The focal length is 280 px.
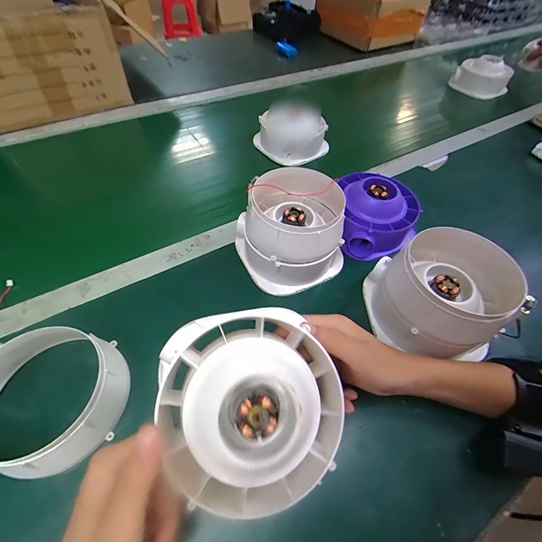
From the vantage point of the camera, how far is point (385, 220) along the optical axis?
0.396 metres

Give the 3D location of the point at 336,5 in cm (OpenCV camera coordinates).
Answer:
(20.2, -81.8, 87.9)

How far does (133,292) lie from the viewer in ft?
1.191

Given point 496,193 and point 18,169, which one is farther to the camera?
point 18,169

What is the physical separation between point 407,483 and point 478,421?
97 millimetres

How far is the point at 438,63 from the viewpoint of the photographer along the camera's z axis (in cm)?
108.1

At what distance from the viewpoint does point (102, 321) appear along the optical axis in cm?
33.5

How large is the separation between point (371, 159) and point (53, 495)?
4.755ft

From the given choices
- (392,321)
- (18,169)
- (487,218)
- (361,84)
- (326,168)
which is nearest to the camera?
(392,321)

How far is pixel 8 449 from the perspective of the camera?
0.259 m

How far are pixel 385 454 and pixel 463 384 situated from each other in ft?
0.326

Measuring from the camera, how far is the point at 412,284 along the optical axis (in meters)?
0.288

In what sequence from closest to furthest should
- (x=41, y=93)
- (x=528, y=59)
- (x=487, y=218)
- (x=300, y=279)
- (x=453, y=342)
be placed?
(x=453, y=342) < (x=300, y=279) < (x=487, y=218) < (x=41, y=93) < (x=528, y=59)

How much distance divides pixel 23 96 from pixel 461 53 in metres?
1.373

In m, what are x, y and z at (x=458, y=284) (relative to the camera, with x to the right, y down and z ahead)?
(0.207, 0.015, 0.315)

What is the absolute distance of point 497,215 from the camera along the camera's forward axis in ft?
1.592

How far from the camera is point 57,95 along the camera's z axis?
21.88 inches

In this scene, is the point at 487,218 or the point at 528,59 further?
the point at 528,59

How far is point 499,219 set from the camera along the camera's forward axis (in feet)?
1.585

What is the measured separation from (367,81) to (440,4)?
56.2cm

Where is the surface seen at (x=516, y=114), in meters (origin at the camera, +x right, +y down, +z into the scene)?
(0.599, -0.381, 0.694)

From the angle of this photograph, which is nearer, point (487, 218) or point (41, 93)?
point (487, 218)

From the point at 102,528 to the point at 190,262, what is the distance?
278 millimetres
